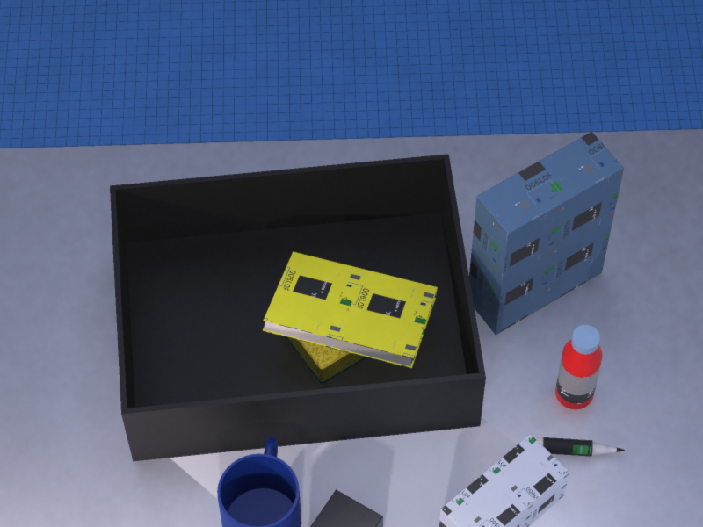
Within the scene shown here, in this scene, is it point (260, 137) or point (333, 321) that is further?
point (260, 137)

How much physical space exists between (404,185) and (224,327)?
0.27 m

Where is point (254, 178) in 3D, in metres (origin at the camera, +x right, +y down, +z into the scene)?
(-0.114, -0.100, 2.191)

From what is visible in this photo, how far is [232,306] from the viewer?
2.23 meters

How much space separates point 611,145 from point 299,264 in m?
0.45

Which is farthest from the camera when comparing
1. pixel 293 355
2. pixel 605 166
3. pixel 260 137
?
pixel 260 137

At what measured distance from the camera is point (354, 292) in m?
2.17

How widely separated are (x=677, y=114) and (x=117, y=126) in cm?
95.5

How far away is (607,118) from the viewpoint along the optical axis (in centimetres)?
317.9

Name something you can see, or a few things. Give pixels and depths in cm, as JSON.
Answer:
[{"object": "book", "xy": [351, 309], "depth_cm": 214.9}, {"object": "bottle", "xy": [579, 368], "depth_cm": 207.9}]

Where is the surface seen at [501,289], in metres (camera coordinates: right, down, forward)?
(0.170, 0.029, 2.120)

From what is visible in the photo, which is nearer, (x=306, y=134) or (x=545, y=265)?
(x=545, y=265)

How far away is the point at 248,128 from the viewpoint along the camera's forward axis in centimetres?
317.2

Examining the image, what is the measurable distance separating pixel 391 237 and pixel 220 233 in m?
0.21

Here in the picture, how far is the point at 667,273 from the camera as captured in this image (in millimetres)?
2256

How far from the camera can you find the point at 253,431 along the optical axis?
6.885 ft

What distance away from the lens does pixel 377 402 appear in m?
2.07

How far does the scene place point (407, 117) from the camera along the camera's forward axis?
3182 mm
